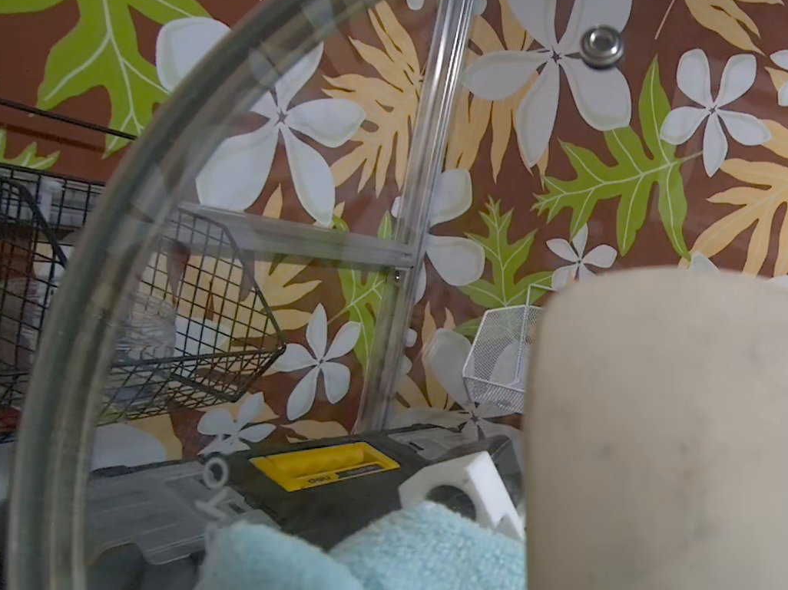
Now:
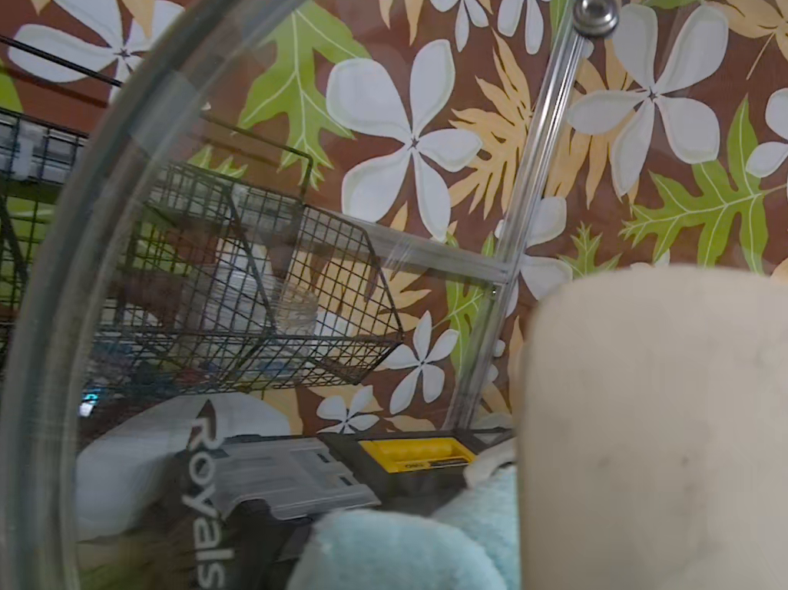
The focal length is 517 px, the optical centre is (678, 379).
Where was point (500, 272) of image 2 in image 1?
[402, 255]
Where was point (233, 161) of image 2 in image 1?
[37, 148]
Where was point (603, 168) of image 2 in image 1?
[508, 137]
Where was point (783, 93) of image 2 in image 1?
[694, 54]
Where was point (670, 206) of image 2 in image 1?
[584, 177]
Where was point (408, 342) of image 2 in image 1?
[300, 340]
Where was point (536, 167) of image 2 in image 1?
[432, 137]
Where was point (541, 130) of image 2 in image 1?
[434, 95]
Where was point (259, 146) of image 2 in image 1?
[72, 129]
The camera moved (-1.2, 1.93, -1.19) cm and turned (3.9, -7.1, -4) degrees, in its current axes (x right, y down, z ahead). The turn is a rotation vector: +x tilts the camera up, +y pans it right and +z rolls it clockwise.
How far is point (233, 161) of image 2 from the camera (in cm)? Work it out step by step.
In image 1: (37, 148)
Lens distortion: small, but non-square pixels can throw off triangulation
Estimated depth ~ 43.9 cm
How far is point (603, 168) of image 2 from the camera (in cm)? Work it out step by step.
In image 1: (508, 137)
Lens distortion: small, but non-square pixels can throw off triangulation
Estimated depth ~ 79.6 cm
